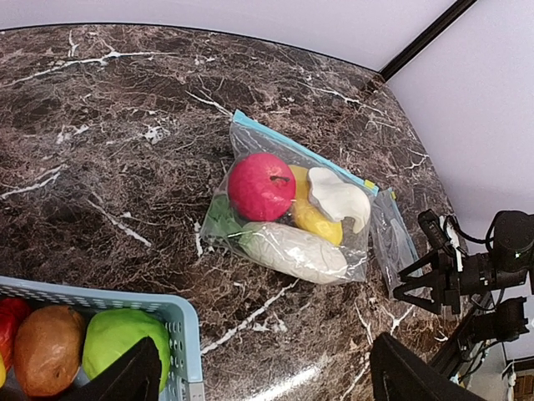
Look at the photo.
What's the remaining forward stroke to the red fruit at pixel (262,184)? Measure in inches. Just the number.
8.5
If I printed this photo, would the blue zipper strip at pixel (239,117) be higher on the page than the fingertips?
yes
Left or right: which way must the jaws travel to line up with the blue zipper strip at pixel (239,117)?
left
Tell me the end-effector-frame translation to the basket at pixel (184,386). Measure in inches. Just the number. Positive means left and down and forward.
[+2.3, +4.2, +1.7]
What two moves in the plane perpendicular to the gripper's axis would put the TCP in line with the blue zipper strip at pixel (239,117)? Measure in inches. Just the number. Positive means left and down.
[+1.2, -1.6]
